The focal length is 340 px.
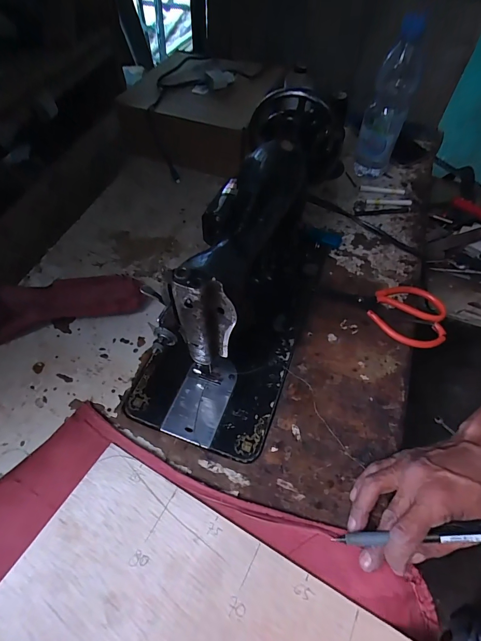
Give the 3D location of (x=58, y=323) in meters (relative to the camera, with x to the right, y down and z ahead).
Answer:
(-0.259, 0.004, 0.488)

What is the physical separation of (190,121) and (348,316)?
0.438 metres

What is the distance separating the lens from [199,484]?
0.371 m

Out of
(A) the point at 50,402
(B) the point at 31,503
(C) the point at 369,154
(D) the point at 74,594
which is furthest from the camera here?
(C) the point at 369,154

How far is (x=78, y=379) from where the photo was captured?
44.4 cm

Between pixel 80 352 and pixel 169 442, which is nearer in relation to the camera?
pixel 169 442

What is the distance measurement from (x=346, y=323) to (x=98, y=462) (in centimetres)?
36.3

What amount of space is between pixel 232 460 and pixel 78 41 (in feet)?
2.697

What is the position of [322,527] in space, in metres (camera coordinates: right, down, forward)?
(0.083, 0.211, 0.350)

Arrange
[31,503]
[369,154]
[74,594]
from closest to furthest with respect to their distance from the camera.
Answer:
[74,594] → [31,503] → [369,154]

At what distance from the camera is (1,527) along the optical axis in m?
0.352

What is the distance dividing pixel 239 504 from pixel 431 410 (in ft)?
3.436

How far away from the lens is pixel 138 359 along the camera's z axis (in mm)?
462

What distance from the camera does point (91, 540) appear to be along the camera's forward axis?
0.340m

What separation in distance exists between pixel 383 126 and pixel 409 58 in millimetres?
95

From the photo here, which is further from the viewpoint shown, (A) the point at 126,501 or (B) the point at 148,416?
(B) the point at 148,416

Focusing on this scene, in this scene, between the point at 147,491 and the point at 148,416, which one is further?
the point at 148,416

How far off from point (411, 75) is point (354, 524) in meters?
0.669

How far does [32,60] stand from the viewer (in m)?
0.648

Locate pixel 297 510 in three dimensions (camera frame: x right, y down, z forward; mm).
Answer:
(60, 200, 362)

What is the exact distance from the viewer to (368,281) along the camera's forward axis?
0.536 meters

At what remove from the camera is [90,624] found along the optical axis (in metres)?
0.302

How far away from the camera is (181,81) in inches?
25.89
